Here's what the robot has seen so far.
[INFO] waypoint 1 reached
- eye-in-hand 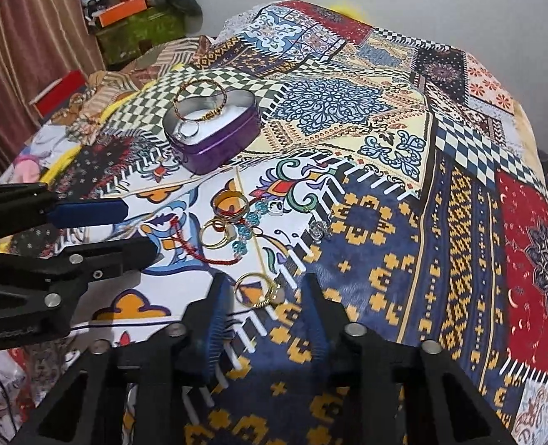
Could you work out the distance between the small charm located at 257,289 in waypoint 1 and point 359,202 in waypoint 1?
~85 mm
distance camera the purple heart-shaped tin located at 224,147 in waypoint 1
~219 mm
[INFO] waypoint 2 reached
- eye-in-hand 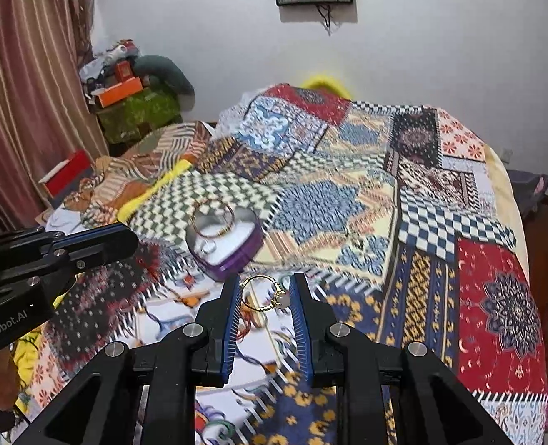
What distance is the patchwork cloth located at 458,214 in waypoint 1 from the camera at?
~164 mm
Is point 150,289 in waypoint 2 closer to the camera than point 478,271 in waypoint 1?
no
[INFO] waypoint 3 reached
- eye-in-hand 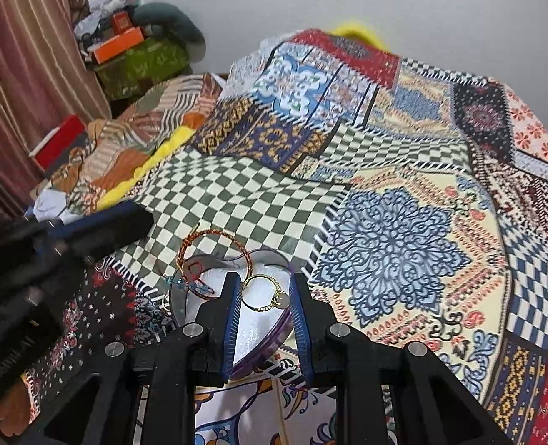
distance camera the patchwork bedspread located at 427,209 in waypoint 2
~311 mm
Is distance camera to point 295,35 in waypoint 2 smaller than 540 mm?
no
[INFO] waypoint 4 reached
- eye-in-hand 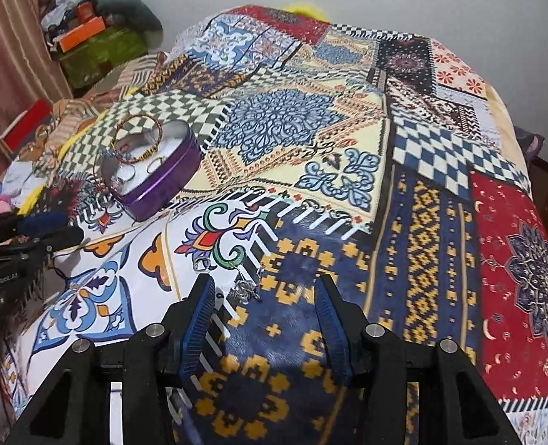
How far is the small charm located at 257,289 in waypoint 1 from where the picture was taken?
~124 mm
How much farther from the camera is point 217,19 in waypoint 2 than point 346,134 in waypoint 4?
956 mm
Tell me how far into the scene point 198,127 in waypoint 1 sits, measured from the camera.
~232 mm
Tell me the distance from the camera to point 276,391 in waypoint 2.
~165 mm
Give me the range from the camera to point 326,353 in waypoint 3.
~72 mm
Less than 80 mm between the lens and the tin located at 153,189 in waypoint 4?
no
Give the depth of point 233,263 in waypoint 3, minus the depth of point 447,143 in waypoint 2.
-327 mm
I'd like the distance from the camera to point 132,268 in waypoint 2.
~324 mm
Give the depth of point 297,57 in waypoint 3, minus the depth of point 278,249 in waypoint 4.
267 mm
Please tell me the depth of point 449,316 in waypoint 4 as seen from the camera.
~119 mm
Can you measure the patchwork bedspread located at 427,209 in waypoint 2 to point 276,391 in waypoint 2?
~295 mm
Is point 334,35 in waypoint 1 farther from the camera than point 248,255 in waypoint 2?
yes
